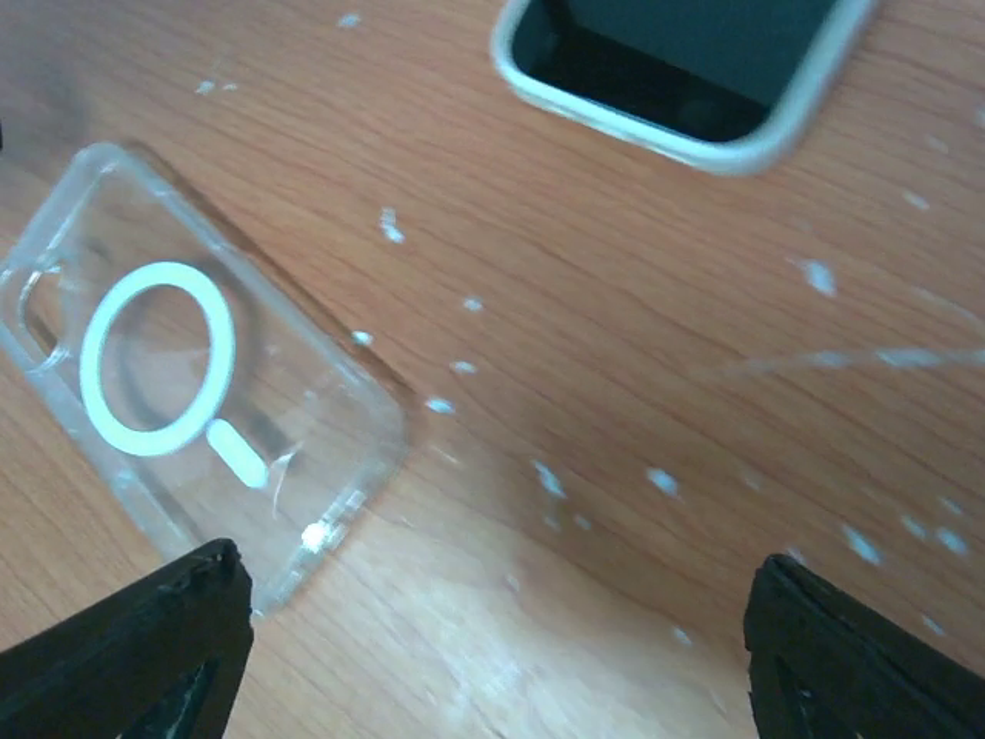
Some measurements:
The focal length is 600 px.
After flipping this image so top swaps with bottom, is the case seen at column 223, row 419 on the right or left? left
With the least rotation, the arm should get the case seen at column 223, row 419 off the edge of the image. Should the camera yaw right or left? right
From the camera's perspective, if the gripper moves sideways to knock the phone aside, is the gripper side farthest from the phone its right or left? left
